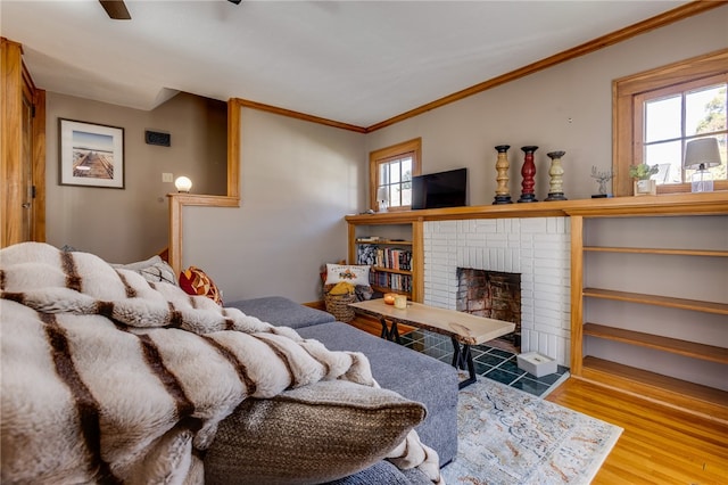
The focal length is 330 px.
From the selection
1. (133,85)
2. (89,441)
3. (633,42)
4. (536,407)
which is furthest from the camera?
(133,85)

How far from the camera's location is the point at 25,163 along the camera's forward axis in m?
3.07

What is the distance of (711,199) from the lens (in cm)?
183

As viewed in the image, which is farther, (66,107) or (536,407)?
(66,107)

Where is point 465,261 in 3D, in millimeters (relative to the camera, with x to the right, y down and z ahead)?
(993, 183, 3264)

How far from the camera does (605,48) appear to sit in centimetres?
253

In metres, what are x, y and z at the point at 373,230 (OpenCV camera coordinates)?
(0.14, -0.17, 4.71)

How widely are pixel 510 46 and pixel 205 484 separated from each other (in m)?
3.20

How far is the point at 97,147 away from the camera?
12.3 feet

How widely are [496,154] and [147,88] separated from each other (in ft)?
11.7

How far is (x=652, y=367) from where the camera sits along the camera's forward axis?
2330mm

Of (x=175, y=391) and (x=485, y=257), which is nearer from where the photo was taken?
(x=175, y=391)

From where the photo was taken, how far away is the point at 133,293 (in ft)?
1.98

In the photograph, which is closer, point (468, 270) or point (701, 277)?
point (701, 277)

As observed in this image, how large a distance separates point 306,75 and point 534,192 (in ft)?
7.62

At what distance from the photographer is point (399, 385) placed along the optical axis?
1.32m

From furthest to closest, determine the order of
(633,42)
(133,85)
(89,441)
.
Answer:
(133,85) → (633,42) → (89,441)

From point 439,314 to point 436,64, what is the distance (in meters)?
2.15

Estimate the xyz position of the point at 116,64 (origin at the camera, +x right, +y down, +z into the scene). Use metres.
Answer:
(-2.15, -1.55, 2.91)

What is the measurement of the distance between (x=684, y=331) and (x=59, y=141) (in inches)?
225

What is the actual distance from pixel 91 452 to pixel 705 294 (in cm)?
300

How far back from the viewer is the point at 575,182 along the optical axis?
8.87 feet

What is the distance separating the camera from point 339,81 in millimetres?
3268
